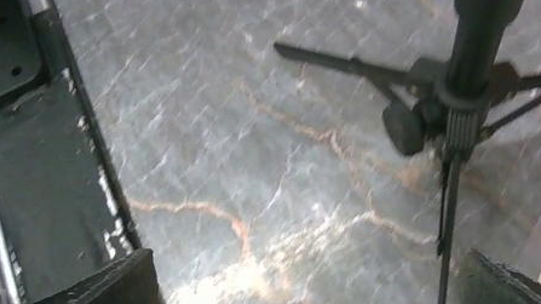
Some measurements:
Is the small black tripod seen at [461, 90] on the gripper's line, within 1 inch? Write 1 for yes and 0 for no. 0
How far to go forward till I'm level with the small black tripod seen at [461, 90] (inches)? 2.6
